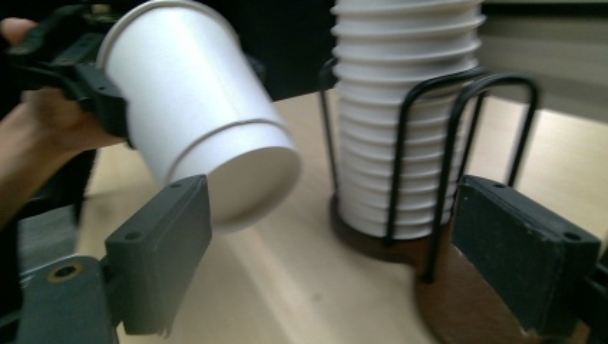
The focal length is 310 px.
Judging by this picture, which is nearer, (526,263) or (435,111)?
(526,263)

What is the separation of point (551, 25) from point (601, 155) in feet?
4.01

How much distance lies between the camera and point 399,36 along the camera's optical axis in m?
0.16

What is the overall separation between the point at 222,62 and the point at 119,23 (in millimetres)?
51

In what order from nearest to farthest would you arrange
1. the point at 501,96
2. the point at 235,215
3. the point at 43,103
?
the point at 235,215 < the point at 43,103 < the point at 501,96

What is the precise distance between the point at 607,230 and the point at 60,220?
1.86m

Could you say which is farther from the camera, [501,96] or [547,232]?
[501,96]

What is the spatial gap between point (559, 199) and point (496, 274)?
0.26 m

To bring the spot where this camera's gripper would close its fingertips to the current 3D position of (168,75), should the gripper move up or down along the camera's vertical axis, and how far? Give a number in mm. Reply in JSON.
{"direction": "up", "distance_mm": 50}

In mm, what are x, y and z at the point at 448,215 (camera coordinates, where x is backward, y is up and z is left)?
(-234, -33, -109)

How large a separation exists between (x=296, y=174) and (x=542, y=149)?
1.115ft

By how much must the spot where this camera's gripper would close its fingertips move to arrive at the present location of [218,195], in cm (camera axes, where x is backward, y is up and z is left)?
(-2.1, -0.2, 4.5)

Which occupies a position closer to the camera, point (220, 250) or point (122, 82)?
point (122, 82)

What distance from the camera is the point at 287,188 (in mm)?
159

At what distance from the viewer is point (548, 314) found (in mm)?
67

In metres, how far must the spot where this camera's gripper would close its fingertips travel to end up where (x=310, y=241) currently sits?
0.14

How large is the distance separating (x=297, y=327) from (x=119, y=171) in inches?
12.16

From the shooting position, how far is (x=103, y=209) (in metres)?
0.31

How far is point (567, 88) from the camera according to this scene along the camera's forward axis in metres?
1.20

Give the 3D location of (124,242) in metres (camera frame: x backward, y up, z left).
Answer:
(-0.061, -0.014, 0.035)

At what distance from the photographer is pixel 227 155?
11.9 cm

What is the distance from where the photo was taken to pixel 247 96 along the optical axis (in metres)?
0.14

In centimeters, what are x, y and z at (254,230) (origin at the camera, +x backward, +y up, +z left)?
(-26.5, -4.9, 4.1)

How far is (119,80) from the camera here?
5.59 inches

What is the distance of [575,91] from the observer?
1.18m

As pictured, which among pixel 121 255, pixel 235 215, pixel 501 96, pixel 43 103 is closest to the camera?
pixel 121 255

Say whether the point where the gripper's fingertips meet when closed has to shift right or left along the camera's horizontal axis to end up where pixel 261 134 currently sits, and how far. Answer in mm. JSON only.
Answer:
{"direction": "left", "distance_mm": 26}
